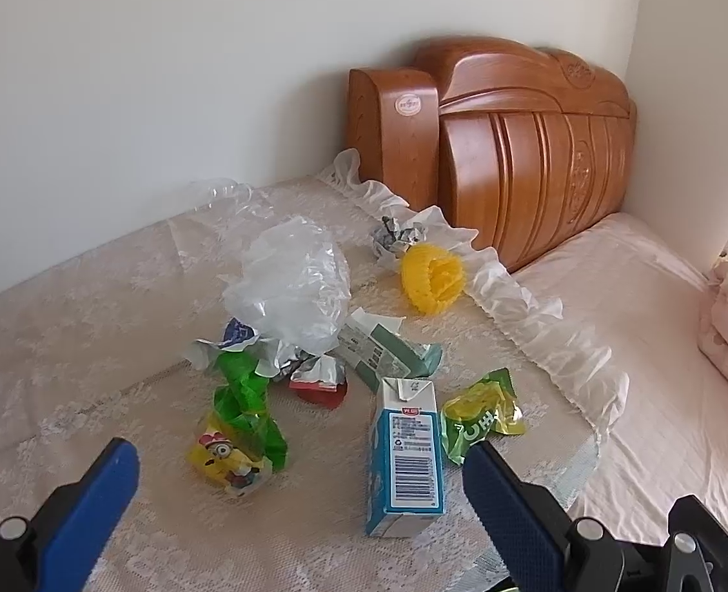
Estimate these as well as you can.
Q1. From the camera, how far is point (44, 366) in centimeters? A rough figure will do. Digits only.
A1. 32

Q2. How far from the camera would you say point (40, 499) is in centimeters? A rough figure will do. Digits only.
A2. 22

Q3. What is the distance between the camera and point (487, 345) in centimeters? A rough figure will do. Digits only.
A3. 42

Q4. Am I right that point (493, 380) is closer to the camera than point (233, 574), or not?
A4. no

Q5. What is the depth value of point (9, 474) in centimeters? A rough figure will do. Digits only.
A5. 23

